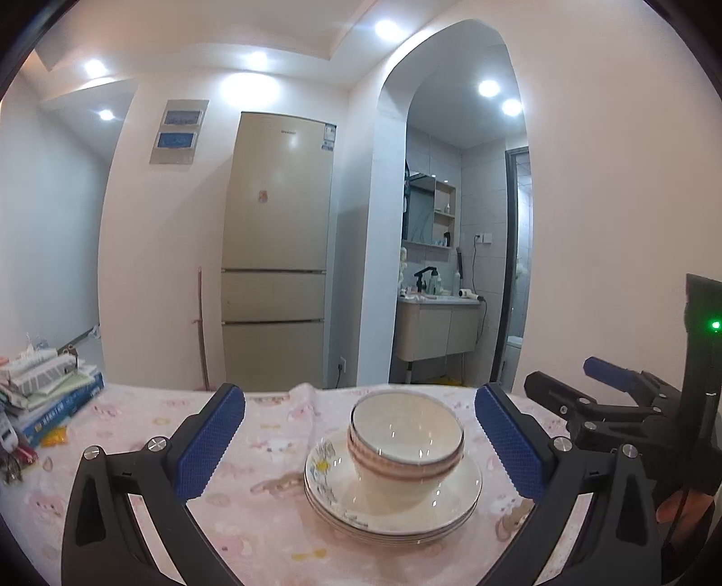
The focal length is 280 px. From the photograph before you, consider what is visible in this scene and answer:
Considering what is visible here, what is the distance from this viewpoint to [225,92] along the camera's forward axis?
1.327 metres

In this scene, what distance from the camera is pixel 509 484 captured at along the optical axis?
27.7cm

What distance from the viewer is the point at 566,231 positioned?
1.867 feet

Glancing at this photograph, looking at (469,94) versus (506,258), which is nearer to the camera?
(469,94)

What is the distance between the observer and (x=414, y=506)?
9.14 inches

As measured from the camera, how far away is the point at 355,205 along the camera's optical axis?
65.45 inches

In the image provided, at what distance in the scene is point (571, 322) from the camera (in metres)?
0.568

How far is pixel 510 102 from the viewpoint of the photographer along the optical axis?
142.4cm

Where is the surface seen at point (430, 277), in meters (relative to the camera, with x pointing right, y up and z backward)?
(0.564, 0.213, -2.194)

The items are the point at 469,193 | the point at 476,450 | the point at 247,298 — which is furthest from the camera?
the point at 469,193

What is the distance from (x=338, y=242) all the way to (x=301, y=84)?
1284 millimetres

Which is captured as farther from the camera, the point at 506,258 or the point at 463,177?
the point at 463,177

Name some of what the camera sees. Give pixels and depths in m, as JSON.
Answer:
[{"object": "beige fridge", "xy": [278, 253], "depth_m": 1.250}, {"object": "pink cartoon tablecloth", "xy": [271, 519], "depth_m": 0.218}]

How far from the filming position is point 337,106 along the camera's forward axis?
1.717 m

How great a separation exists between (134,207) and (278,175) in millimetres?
1022

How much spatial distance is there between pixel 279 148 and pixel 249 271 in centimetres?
61.8

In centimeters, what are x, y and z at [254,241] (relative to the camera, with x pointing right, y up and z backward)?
(-49.0, 29.0, -119.2)

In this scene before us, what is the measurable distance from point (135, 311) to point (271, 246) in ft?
3.399
